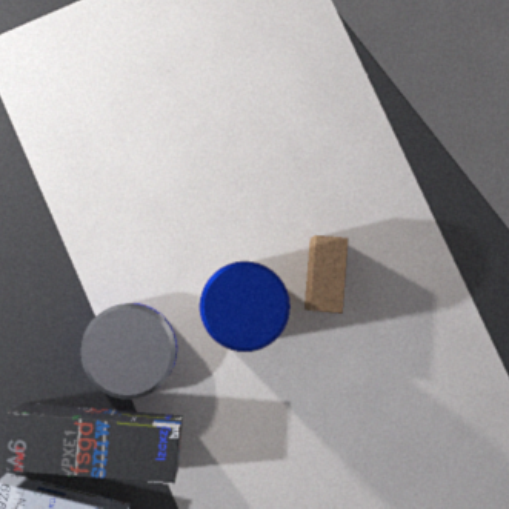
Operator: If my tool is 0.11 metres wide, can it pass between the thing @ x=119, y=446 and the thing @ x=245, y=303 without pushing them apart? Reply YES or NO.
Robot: NO
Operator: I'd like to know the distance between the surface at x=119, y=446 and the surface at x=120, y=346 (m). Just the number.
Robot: 0.09
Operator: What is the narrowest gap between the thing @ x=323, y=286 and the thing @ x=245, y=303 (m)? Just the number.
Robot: 0.02
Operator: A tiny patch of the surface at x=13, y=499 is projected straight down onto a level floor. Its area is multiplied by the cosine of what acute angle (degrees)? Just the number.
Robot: 0
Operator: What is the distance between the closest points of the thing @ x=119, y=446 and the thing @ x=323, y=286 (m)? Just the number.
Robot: 0.15
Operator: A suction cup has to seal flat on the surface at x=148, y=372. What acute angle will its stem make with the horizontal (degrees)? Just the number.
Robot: 90
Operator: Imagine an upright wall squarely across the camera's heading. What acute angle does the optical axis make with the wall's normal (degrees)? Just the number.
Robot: 87
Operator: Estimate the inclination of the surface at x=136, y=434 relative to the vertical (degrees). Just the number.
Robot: 90
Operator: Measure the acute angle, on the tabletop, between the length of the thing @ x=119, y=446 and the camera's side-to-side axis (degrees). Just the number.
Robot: 4
